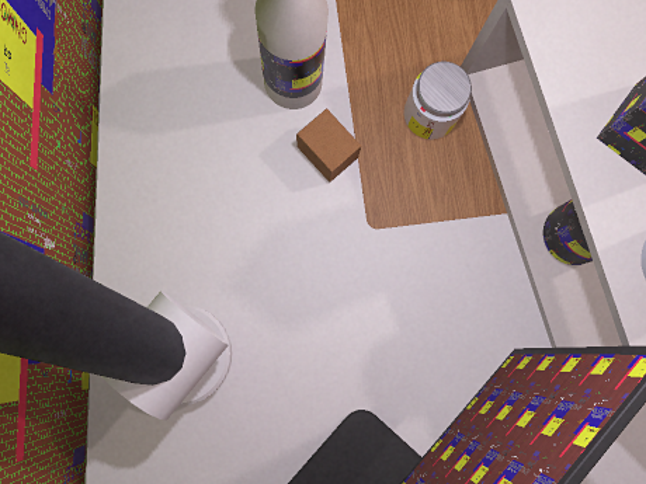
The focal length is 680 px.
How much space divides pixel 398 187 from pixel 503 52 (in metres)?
0.211

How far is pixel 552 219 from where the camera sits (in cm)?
83.5

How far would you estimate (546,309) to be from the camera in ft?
2.794

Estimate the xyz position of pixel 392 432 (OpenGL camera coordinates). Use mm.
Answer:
(85, -235, -826)

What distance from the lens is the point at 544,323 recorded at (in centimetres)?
86.3

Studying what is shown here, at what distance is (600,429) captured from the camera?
16.87 inches

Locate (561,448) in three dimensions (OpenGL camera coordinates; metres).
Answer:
(0.163, -0.141, -0.456)

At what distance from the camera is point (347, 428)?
0.825m

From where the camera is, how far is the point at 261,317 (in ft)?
2.799

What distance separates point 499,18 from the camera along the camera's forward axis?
2.454ft

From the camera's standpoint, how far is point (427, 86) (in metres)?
0.809

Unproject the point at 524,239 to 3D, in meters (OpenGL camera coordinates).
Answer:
(0.257, 0.003, -0.865)

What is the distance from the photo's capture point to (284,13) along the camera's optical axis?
0.683m

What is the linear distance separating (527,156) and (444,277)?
0.191 metres
